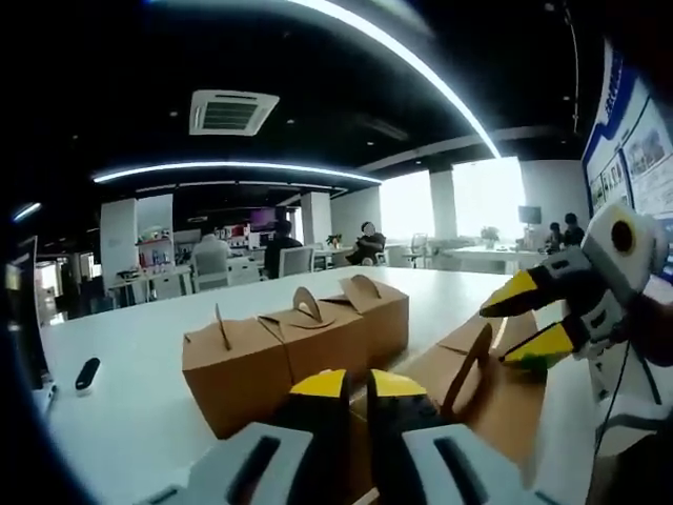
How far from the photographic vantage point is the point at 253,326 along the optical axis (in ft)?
0.70

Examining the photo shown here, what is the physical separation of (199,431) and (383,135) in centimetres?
396.1

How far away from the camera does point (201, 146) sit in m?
2.31

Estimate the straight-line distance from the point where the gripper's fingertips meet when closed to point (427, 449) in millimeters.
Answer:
83

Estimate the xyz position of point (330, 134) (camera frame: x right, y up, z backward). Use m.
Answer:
(-0.348, 2.146, -2.990)

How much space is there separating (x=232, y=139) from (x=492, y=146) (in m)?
4.24

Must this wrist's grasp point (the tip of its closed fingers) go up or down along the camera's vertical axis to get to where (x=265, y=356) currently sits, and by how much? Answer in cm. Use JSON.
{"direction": "down", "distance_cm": 2.3}

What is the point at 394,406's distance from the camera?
0.234ft

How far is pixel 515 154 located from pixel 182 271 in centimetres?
604.2

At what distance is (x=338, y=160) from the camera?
4.09 meters

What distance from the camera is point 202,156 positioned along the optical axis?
8.404 feet

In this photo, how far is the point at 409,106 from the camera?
2.35m

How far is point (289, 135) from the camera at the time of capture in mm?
2783

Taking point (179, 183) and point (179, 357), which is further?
point (179, 183)

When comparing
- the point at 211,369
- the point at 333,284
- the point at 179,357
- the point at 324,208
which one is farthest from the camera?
the point at 324,208

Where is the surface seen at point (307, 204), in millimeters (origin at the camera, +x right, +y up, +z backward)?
(-1180, 1737, -5525)

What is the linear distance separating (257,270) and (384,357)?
3.00 metres

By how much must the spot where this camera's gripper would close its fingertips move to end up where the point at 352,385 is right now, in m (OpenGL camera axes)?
(0.002, -0.085, -0.117)

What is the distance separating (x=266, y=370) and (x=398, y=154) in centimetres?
468.9

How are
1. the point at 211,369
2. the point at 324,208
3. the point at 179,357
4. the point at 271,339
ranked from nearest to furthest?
the point at 211,369 → the point at 271,339 → the point at 179,357 → the point at 324,208

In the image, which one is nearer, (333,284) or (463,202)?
(333,284)

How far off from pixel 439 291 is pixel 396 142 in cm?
374.6

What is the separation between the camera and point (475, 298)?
0.54 metres

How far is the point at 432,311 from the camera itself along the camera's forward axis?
1.553ft

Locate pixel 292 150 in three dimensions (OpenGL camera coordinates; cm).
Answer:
(-103.6, 207.5, -333.0)

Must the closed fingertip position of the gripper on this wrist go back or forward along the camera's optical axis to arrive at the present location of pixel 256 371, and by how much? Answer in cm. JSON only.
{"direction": "forward", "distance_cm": 4.3}
